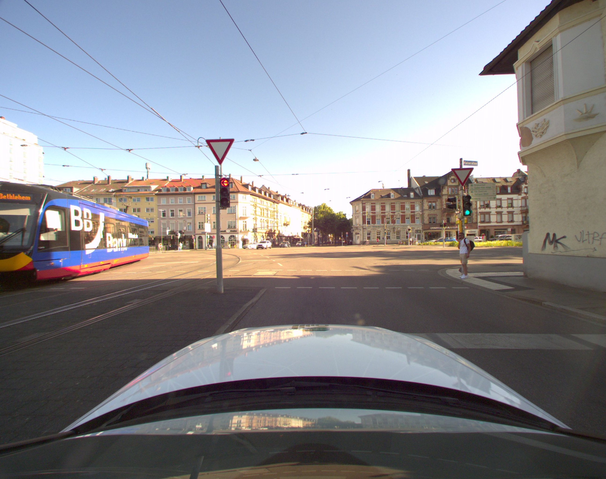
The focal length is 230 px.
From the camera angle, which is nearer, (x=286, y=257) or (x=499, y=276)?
(x=499, y=276)

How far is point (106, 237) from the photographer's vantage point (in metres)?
10.8

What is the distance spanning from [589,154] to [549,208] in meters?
1.61

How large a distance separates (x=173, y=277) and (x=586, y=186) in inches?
529

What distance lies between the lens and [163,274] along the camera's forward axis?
1002 centimetres

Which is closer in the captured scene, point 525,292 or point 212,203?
point 525,292

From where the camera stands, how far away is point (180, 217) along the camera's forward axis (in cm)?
5821

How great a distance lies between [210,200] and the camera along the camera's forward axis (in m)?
58.2

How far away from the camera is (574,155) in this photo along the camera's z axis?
240 inches

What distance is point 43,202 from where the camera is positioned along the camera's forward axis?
298 inches

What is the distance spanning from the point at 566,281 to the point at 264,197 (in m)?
64.8

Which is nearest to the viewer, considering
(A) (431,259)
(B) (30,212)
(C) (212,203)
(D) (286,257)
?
(B) (30,212)

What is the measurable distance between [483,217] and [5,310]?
241 ft

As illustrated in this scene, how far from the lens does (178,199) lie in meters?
58.6

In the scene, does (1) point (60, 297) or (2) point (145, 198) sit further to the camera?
(2) point (145, 198)

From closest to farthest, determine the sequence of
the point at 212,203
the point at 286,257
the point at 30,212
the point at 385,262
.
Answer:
the point at 30,212, the point at 385,262, the point at 286,257, the point at 212,203

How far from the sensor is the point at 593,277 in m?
5.79

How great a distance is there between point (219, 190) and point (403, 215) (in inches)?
2273

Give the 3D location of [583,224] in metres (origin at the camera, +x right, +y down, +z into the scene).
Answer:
(7.36, -0.35, 6.04)

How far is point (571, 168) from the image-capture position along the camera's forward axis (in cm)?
625

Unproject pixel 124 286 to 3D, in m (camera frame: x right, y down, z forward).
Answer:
(-6.00, 1.56, 7.42)

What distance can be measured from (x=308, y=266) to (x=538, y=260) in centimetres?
896

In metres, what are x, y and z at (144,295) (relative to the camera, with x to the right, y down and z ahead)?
(-4.40, 1.51, 6.12)
